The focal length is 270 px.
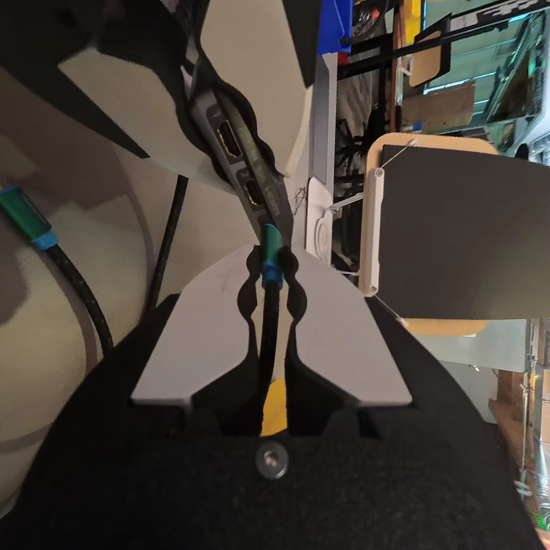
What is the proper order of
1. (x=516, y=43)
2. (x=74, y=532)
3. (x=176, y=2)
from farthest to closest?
1. (x=516, y=43)
2. (x=176, y=2)
3. (x=74, y=532)

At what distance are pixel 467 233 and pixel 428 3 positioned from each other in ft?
22.156

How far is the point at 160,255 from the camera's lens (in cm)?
21.8

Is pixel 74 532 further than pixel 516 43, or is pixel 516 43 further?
pixel 516 43

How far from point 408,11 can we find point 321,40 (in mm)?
2892

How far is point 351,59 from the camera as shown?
9.621 feet

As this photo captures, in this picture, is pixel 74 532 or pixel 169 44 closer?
pixel 74 532

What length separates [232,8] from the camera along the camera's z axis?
7.4 centimetres

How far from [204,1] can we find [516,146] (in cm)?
689.4

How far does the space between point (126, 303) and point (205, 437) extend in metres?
0.179

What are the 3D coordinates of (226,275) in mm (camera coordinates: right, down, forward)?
(-19, 0, 105)

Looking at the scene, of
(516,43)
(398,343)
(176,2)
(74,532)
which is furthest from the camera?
(516,43)

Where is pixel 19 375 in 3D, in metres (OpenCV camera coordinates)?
(-0.141, 0.055, 0.150)

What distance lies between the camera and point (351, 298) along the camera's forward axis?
0.094m

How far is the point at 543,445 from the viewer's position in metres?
4.211

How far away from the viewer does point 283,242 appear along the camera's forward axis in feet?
0.492

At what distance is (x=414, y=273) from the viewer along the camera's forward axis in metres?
0.459

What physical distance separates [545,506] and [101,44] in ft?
22.040

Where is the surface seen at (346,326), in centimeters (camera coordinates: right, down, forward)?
(2.2, 1.6, 8.3)

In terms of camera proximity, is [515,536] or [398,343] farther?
[398,343]

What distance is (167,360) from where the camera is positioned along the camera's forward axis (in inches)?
2.83

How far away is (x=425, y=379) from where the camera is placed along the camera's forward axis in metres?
0.068

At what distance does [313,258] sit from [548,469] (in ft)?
21.497
